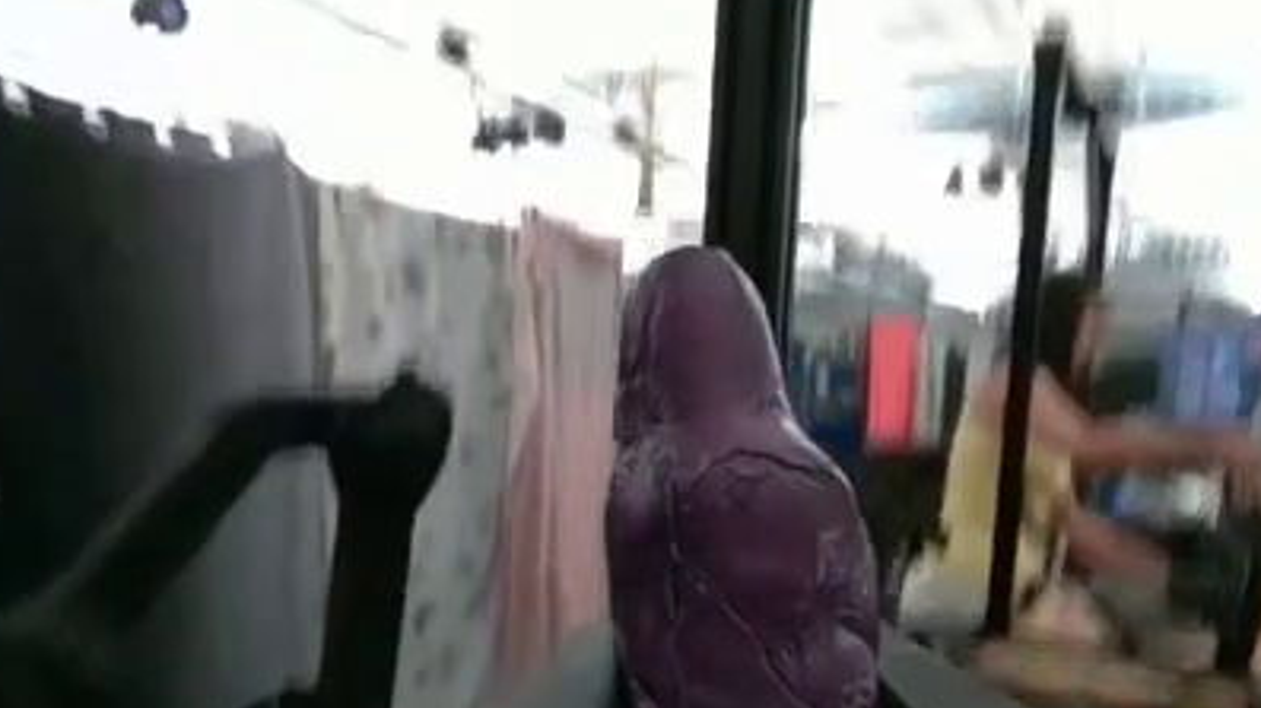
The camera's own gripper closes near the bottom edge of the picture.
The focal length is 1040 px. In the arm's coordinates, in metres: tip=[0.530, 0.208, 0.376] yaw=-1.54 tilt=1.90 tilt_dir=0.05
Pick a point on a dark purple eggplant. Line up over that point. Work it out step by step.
Dark purple eggplant: pixel (744, 598)
Where the gripper would land: (708, 681)
Gap right in the picture ≈ 0.000 m
Gap up in the picture ≈ -0.018 m, after correcting for the viewing angle (in raw pixels, the point is above the landing spot)
Picture right, in the arm's axes = (cos(yaw), sin(yaw)) = (cos(-1.54), sin(-1.54)) = (0.031, -1.000)
Picture up, in the arm's axes = (-sin(yaw), cos(yaw)) = (1.000, 0.031)
Move = gap right × picture right + gap up × picture up = 0.000 × (0.031, -1.000) + (-0.018) × (1.000, 0.031) = (-0.018, -0.001) m
Goal = tip + move = (0.530, 0.208) + (-0.018, -0.001) = (0.512, 0.207) m
Length of the move = √((-0.018)² + (-0.001)²) = 0.018 m
Lined up before moving (within 0.02 m)? 0.018 < 0.02, so yes
